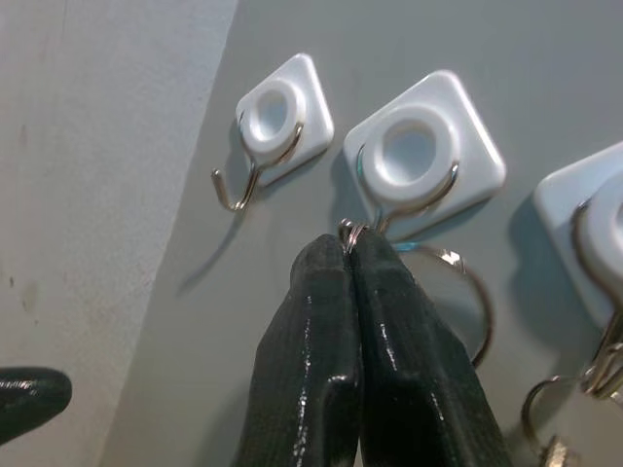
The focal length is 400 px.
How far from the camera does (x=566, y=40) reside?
0.10m

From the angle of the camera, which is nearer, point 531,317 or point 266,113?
point 531,317

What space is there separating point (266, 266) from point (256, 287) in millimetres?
10

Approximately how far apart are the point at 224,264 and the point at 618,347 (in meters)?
0.14

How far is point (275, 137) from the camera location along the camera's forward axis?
5.82 inches

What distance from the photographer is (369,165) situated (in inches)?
4.83

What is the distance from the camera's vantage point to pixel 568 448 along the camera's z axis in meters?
0.10

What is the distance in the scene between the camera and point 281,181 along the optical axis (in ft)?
0.51

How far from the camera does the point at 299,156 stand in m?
0.14

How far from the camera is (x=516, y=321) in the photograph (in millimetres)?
105

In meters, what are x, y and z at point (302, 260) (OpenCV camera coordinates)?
(-0.002, 0.007, 0.087)

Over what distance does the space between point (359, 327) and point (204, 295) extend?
5.22 inches

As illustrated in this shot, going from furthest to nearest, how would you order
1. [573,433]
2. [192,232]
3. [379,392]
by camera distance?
[192,232]
[573,433]
[379,392]

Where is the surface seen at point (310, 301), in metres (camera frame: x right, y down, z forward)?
(0.000, 0.013, 0.069)

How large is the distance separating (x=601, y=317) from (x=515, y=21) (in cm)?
8.2

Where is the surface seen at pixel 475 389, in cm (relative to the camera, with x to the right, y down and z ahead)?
(2.6, 2.5, 6.1)

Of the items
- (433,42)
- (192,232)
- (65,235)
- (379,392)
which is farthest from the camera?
(65,235)

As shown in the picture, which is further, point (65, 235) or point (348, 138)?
point (65, 235)

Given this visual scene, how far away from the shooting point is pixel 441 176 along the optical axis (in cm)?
10.9

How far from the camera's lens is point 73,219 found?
278mm

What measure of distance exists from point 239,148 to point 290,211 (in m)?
0.04

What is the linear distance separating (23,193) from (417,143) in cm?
36.0

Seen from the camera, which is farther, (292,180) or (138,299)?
(138,299)
